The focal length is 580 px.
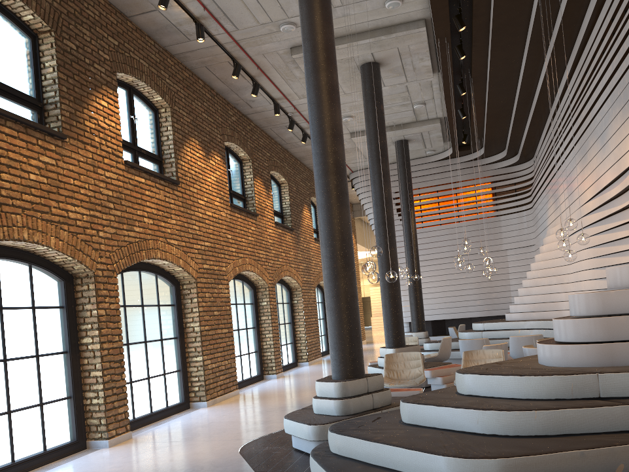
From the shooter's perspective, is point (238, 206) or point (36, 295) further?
point (238, 206)

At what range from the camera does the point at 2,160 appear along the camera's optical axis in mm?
6142

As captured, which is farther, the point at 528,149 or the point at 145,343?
the point at 528,149

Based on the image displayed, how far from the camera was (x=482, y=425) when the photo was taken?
12.2 feet

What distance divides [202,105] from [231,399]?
562cm

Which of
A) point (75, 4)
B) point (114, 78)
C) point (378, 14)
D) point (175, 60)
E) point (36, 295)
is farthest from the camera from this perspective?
point (175, 60)

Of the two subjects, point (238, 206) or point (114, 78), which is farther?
point (238, 206)

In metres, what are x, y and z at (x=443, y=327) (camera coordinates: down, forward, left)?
(3.10, 19.32, -4.37)

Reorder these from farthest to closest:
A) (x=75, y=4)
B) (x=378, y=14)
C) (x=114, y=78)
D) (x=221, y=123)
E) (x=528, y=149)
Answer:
1. (x=528, y=149)
2. (x=221, y=123)
3. (x=378, y=14)
4. (x=114, y=78)
5. (x=75, y=4)

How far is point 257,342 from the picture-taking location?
13436 millimetres

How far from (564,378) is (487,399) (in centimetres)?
56

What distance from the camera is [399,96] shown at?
528 inches

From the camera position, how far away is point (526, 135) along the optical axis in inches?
581

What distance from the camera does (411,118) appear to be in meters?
15.0

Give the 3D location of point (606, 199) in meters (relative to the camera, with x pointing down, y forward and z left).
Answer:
(-0.52, 8.44, -4.20)

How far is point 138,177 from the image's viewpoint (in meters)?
8.76

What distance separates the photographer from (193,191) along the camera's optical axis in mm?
10452

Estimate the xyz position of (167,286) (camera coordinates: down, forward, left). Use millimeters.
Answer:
(861, 9801, 2519)

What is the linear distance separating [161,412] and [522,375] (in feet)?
21.6

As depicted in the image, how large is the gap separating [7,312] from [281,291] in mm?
9851

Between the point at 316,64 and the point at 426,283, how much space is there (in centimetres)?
1323

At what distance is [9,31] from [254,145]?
7.37 m

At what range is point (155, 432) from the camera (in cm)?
781
